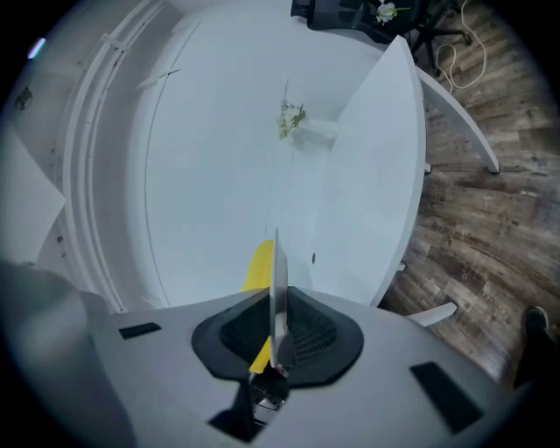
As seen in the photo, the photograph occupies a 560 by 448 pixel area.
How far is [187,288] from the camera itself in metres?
1.07

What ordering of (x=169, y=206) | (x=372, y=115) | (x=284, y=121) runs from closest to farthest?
(x=372, y=115) < (x=284, y=121) < (x=169, y=206)

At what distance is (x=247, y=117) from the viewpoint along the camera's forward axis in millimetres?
685

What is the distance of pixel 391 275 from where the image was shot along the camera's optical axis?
0.19 meters

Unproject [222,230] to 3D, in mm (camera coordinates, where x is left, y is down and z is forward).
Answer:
(408, 51, 882)

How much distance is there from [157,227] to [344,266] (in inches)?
55.11

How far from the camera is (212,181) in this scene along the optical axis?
0.80 m

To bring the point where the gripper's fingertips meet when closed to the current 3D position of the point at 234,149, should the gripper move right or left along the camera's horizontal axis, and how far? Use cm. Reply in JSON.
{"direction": "left", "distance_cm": 28.7}

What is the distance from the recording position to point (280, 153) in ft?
2.41

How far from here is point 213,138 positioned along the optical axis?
727 mm

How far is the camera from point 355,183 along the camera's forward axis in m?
0.38

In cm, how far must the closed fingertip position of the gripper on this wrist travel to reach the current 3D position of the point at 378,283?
23.2

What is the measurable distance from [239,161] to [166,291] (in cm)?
161.3

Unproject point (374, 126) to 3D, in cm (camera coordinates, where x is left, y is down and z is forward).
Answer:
(-26.2, -27.3, 27.6)

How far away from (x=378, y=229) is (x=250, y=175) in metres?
0.73

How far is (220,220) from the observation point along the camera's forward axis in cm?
86.5

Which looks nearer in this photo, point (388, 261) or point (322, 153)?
point (388, 261)

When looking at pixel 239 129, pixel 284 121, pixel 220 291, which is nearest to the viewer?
pixel 284 121

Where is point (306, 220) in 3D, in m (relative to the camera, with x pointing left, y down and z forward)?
(-0.163, -0.020, 0.828)

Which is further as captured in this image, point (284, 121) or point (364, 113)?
point (284, 121)

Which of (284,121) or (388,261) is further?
(284,121)

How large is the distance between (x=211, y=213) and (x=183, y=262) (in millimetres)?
574

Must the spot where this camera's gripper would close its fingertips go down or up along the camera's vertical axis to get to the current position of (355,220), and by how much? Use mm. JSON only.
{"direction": "up", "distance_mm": 60}

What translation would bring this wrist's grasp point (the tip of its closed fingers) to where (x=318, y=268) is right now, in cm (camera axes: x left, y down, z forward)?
(-19.7, 17.2, 52.3)

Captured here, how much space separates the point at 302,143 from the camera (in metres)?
0.71

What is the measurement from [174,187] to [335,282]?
1173 millimetres

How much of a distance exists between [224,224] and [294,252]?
1.703ft
